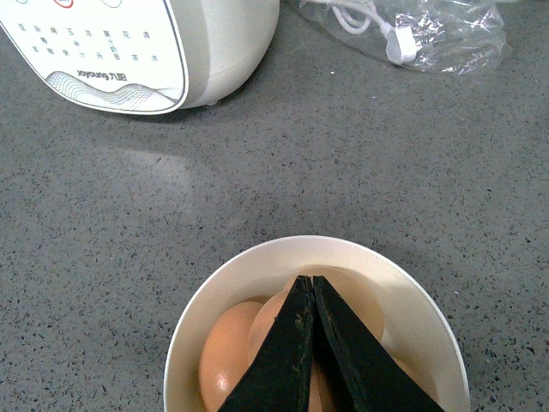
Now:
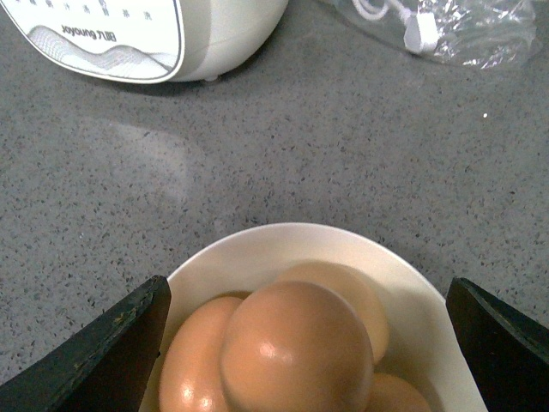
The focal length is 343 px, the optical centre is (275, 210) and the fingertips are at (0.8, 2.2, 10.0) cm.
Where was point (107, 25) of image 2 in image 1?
[118, 67]
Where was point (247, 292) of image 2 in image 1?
[263, 296]
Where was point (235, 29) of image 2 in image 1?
[231, 61]
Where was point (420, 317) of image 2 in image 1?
[410, 308]
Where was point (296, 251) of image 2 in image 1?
[302, 258]
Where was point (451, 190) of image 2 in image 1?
[435, 191]
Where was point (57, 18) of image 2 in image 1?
[73, 64]
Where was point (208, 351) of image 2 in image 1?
[237, 348]
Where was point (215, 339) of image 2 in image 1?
[241, 338]
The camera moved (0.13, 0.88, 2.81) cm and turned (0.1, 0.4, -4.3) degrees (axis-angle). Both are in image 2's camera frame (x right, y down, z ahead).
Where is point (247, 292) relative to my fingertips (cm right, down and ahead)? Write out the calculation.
In image 1: (263, 296)
Lens distortion: small
With the camera's turn undone = (263, 296) rotated by (-0.1, -0.4, 4.3) degrees = (254, 295)
Shift in x = 254 − 247 = 7 px, too small to triangulate
Depth by eye ≈ 14.7 cm
Right of the camera = (x − centre x) × depth / focal length = (247 − 275) × 14.7 / 343 = -1.2 cm
Down from the camera = (y − centre y) × depth / focal length = (292 − 210) × 14.7 / 343 = 3.5 cm
Offset = (right, down, depth) − fingertips = (-1.2, 3.5, 14.7) − (0.8, 2.2, 10.0) = (-2.0, 1.3, 4.7) cm
Between the fingers? no
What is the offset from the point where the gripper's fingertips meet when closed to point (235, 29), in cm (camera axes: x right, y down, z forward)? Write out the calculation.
In image 1: (231, 61)
Lens distortion: small
With the camera's turn undone = (231, 61) rotated by (-0.1, -0.4, 4.3) degrees = (240, 59)
Shift in y = 59 − 29 = 30 px
Pixels from centre = 59 − 210 = -151 px
Depth = (focal length × move down − pixels from centre × move ahead) / shift = (343 × 0.88 − (-151) × 2.81) / 30 = (301.84 − (-424.31)) / 30 = 726.15 / 30 = 24.2 cm
Right of the camera ≈ -2.9 cm
Down from the camera ≈ -12.9 cm
Offset = (right, down, depth) − fingertips = (-2.9, -12.9, 24.2) − (0.8, 2.2, 10.0) = (-3.7, -15.1, 14.2) cm
Between the fingers? no
